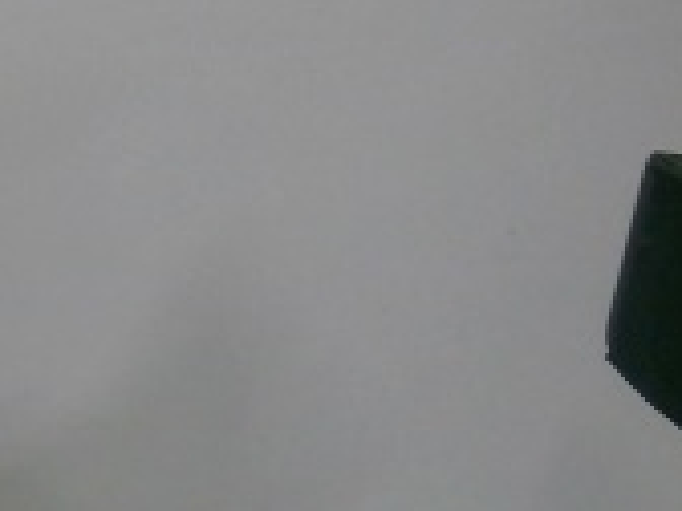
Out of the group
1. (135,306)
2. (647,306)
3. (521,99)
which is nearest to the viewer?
(647,306)

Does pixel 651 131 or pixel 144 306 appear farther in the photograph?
pixel 651 131

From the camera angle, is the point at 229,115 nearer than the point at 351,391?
No

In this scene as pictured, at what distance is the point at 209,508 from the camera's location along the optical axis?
5.68 inches

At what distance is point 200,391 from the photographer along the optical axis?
157 millimetres

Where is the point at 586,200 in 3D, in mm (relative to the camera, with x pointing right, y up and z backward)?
(57, 14, -230)

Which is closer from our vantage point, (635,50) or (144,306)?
(144,306)

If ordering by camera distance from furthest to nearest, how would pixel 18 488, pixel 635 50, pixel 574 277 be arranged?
pixel 635 50 → pixel 574 277 → pixel 18 488

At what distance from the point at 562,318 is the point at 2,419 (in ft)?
0.394

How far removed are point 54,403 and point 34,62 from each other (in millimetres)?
84

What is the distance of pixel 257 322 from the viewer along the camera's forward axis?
170mm

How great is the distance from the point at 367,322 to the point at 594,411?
0.048 m

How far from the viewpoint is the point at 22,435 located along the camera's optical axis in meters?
0.138

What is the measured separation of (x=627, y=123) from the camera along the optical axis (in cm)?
25.8

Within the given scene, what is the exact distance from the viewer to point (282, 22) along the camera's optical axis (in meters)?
0.229

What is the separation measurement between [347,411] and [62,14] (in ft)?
0.374

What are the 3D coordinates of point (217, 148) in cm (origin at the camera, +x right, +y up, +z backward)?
(-2.7, 2.4, -19.4)

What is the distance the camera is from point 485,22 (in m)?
0.263

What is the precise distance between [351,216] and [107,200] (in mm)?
54

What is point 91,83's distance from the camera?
7.49 inches

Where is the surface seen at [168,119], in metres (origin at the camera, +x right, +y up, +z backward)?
(-0.038, 0.030, -0.193)

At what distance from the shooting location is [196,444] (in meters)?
0.150
